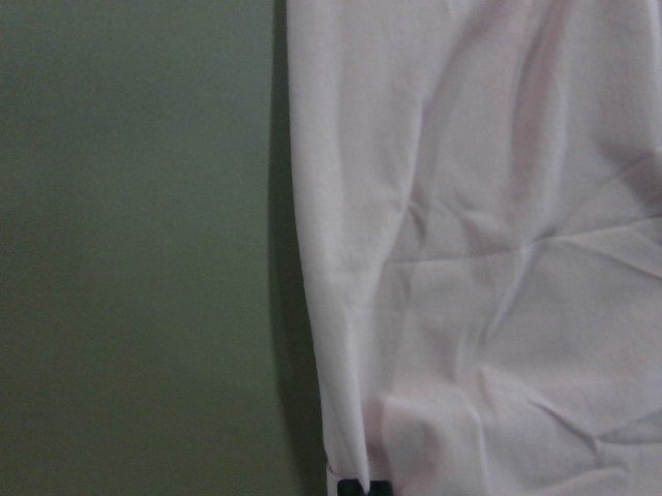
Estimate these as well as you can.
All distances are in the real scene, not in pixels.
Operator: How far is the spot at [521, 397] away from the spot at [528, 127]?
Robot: The 3D distance between the spot at [521, 397] and the spot at [528, 127] comes to 10.2 centimeters.
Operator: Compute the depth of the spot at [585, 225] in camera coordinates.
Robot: Measured from the camera, the spot at [585, 225] is 18.8 centimeters away.
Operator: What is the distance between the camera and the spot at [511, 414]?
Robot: From the viewpoint of this photo, the spot at [511, 414] is 17.1 centimeters away.
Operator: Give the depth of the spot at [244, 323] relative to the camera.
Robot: The image puts the spot at [244, 323] at a depth of 16.8 centimeters.
